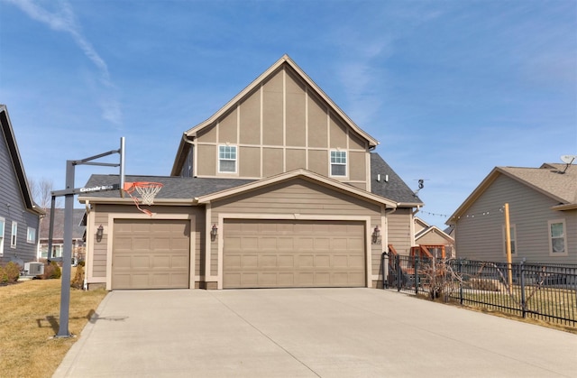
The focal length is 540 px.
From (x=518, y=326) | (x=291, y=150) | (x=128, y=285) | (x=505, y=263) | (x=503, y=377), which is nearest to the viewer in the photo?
(x=503, y=377)

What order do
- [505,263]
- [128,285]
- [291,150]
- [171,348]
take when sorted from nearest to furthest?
1. [171,348]
2. [505,263]
3. [128,285]
4. [291,150]

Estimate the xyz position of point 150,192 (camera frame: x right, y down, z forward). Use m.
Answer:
(-4.56, 0.12, 17.70)

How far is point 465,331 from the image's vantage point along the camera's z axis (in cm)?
1066

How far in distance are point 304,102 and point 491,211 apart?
11765 mm

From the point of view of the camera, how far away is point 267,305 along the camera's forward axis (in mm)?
14125

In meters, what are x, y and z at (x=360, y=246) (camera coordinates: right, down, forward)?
(2.62, 2.11, 19.61)

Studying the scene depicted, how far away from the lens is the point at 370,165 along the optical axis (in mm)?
24016

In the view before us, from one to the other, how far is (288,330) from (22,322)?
5.43 metres

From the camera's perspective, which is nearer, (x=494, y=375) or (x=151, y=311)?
(x=494, y=375)

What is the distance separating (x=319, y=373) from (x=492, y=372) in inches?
94.3

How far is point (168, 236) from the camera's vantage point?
60.7ft

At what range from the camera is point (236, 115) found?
72.9 ft

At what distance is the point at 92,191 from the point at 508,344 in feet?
26.1

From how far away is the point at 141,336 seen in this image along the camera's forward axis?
382 inches

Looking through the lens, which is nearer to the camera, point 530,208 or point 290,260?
point 290,260

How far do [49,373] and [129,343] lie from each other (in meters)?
2.23

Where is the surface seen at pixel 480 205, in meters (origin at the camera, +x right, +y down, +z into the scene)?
(10.20, 0.86, 28.58)

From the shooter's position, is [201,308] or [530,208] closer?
[201,308]

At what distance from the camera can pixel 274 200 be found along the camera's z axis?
19000 mm

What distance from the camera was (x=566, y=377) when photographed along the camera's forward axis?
284 inches

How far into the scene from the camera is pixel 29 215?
29.9 metres

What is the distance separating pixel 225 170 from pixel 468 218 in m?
14.9
